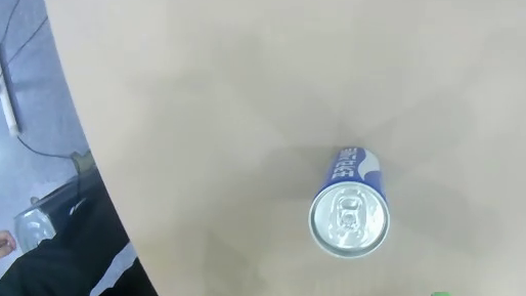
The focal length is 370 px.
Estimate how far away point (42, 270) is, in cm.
61.3
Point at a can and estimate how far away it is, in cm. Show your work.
Position in the image: (348, 215)
Edges: (322, 188), (389, 221)
Size in the image = √((389 - 322)² + (221 - 188)²) = 75 px
Actual size ≈ 4.9 cm
Distance = focal length × actual size / size in the image = 370 × 4.9 / 75 = 24.2 cm
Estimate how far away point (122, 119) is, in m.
0.38
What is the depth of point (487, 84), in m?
0.31
